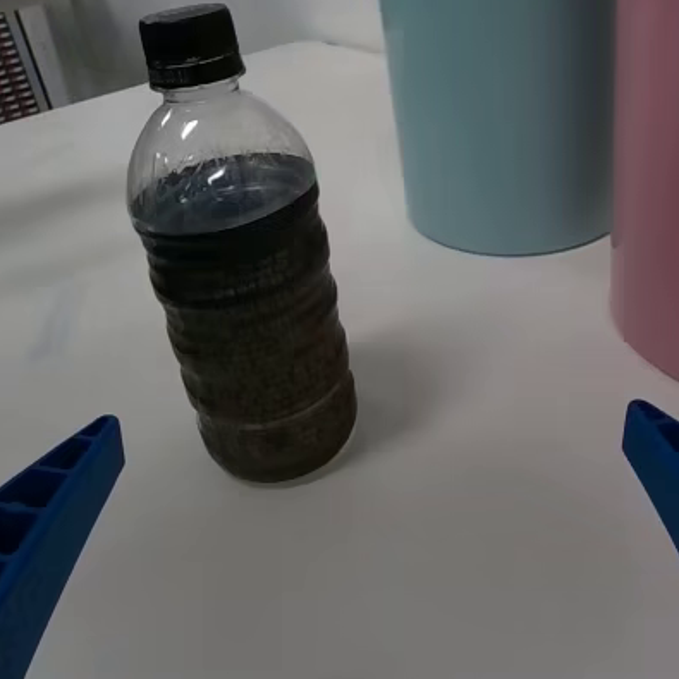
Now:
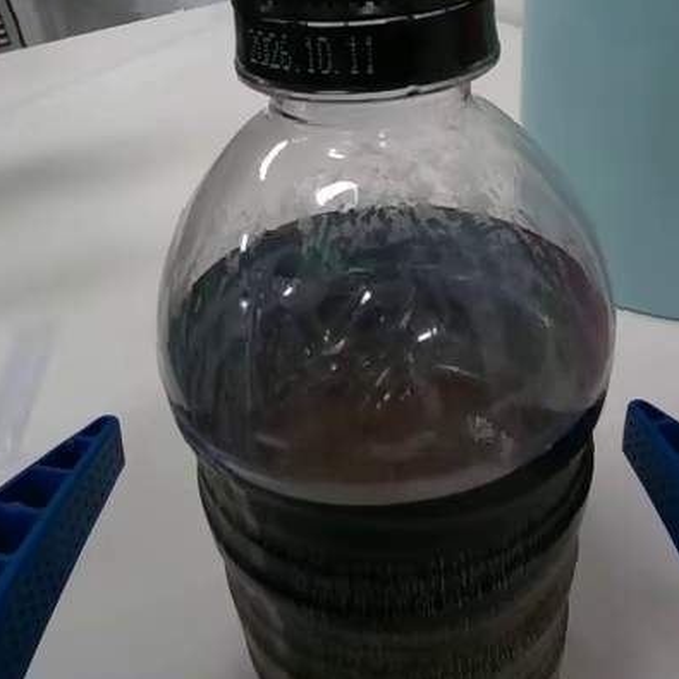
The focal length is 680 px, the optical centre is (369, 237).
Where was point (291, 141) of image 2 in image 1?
[172, 110]
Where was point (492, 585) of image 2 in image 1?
[263, 284]
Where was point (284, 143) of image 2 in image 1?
[170, 111]
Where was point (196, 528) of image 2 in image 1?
[173, 375]
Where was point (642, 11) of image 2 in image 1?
[432, 53]
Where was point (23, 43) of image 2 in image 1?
[52, 110]
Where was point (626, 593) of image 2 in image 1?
[417, 386]
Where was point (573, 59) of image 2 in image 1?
[407, 85]
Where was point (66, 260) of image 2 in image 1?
[93, 246]
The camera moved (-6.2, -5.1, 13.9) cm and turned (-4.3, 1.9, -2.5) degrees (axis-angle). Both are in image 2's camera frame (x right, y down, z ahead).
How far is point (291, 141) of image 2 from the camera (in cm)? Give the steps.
Match in image 1: (172, 110)
Lens distortion: small
Without the rotation = (172, 110) rotated by (4.3, -1.9, 2.5) degrees = (151, 45)
Shift in x = 151 − 291 = -140 px
Pixels from centre = 151 − 369 = -218 px
Depth = (focal length × move right − pixels from centre × move ahead) ÷ shift = (680 × (-6.2) − (-218) × 13.9) ÷ (-140) = (-4216 − (-3030.2)) ÷ (-140) = -1185.8 ÷ (-140) = 8.5 cm
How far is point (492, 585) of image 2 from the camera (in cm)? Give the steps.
Match in image 1: (263, 284)
Lens distortion: small
Without the rotation = (263, 284) rotated by (4.3, -1.9, 2.5) degrees = (239, 228)
Shift in y = 228 − 585 = -357 px
Pixels from centre = 228 − 237 = -9 px
Depth = (focal length × move down − pixels from centre × move ahead) ÷ shift = (680 × (-5.1) − (-9) × 13.9) ÷ (-357) = (-3468 − (-125.1)) ÷ (-357) = -3342.9 ÷ (-357) = 9.4 cm
